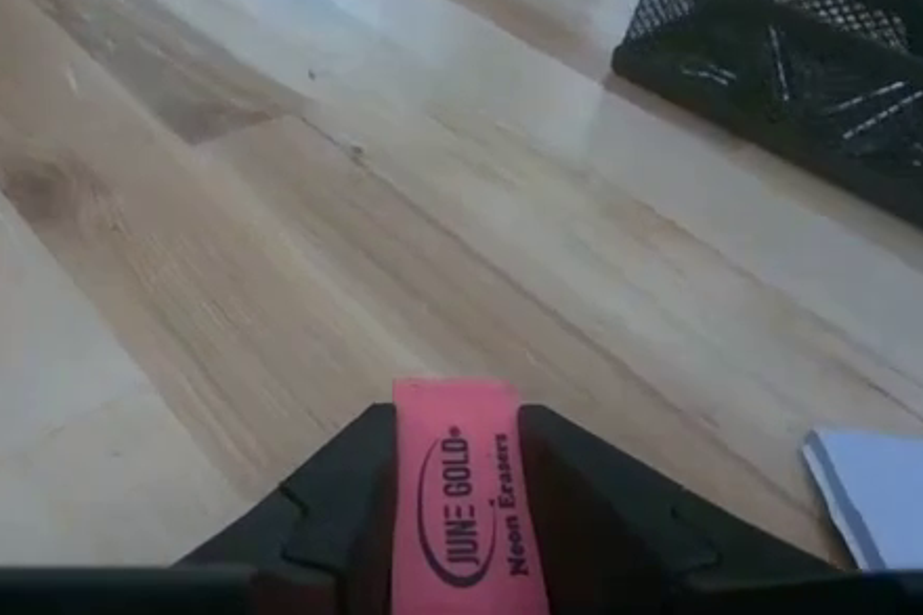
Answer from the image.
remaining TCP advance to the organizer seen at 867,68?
97 mm
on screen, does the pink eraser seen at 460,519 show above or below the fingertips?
Below
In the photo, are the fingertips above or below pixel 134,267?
Below
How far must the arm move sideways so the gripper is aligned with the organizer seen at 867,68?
Right: 116 mm
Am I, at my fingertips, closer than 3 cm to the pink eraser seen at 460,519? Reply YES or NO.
YES
